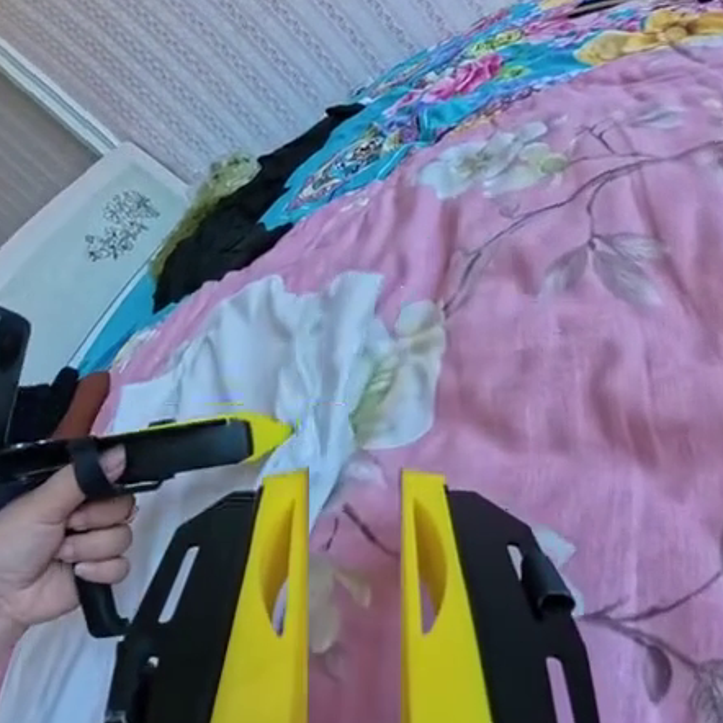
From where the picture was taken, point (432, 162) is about 0.37 m away.
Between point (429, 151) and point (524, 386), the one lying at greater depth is point (429, 151).
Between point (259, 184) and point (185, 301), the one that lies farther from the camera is point (259, 184).
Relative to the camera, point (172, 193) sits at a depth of 1.60 m.
